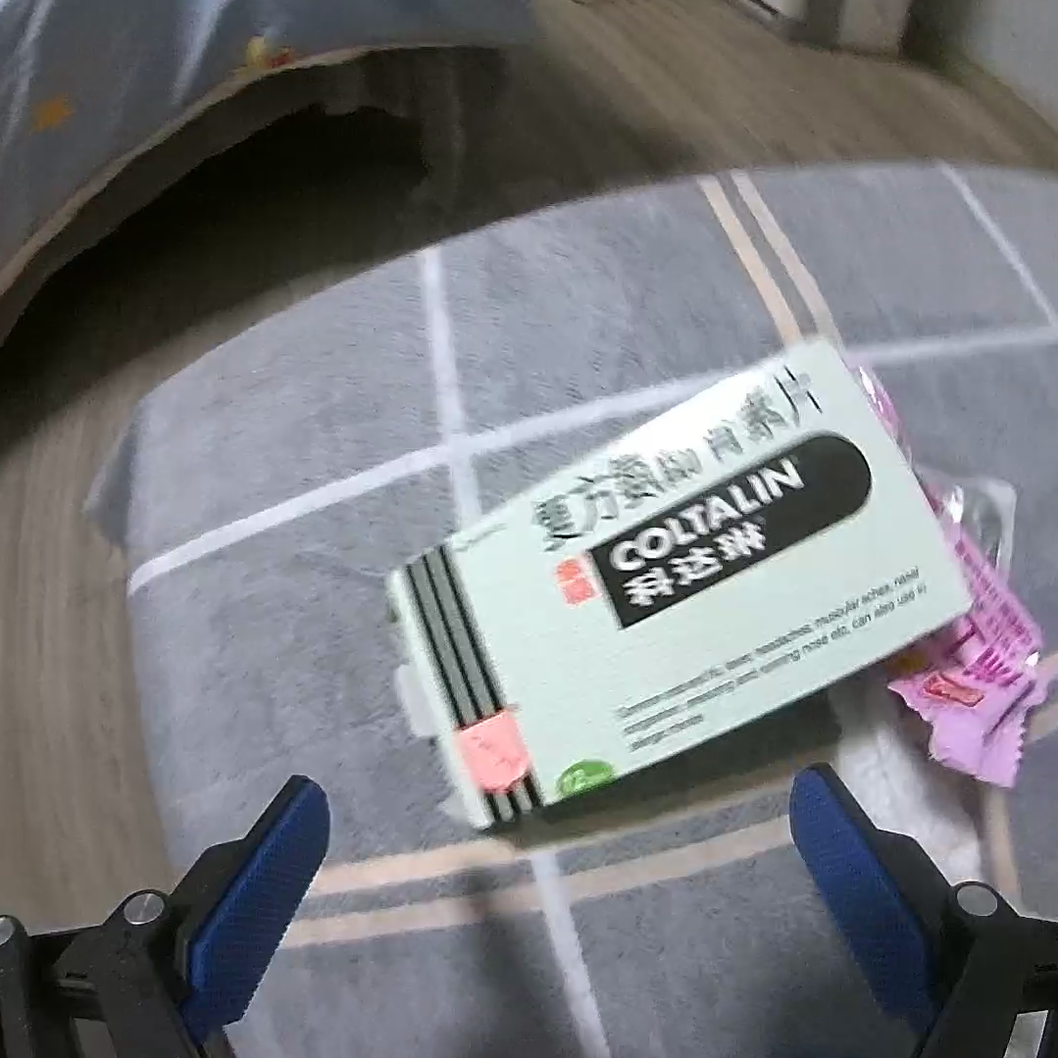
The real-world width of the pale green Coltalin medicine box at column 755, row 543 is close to 0.069 m.
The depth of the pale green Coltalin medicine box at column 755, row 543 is 0.123 m.
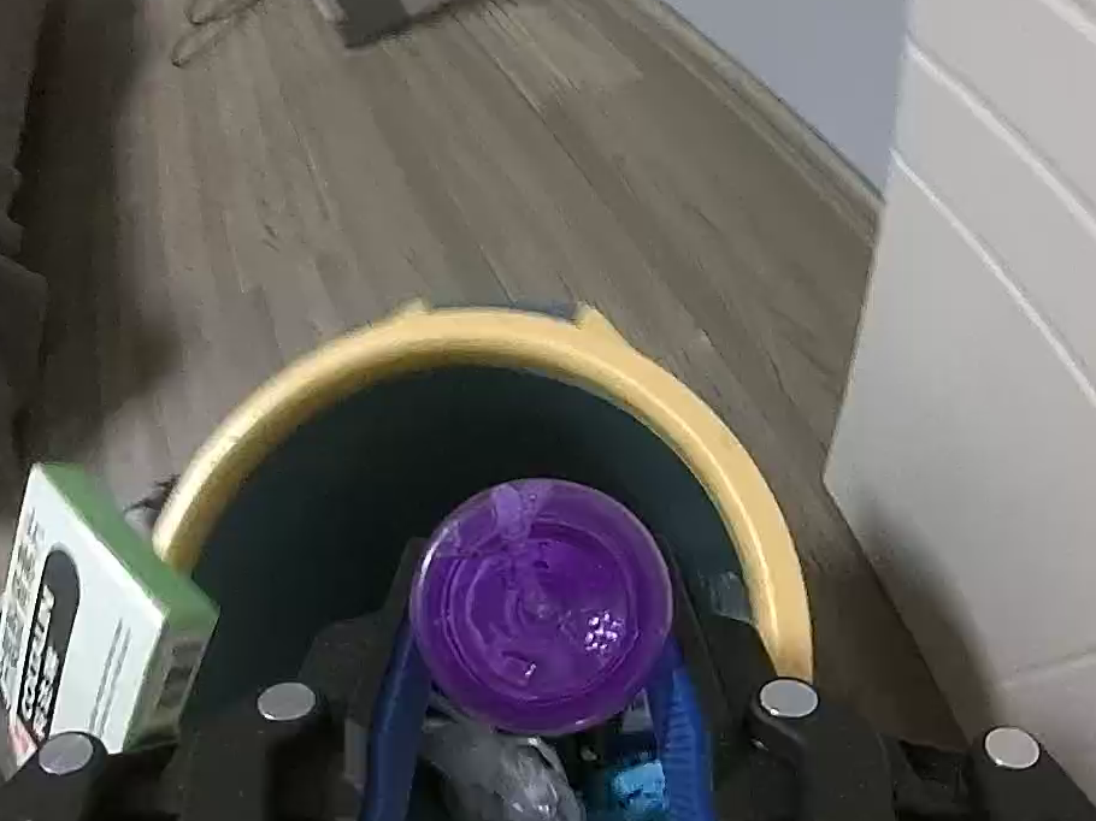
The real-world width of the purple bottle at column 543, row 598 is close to 0.033 m.
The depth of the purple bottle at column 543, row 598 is 0.092 m.
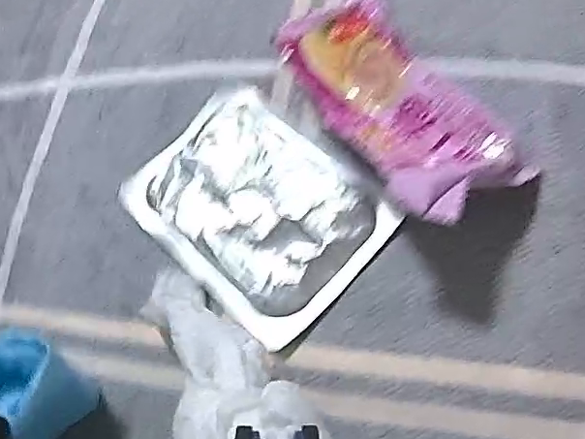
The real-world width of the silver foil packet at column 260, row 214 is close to 0.066 m.
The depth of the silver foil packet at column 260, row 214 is 0.210 m.
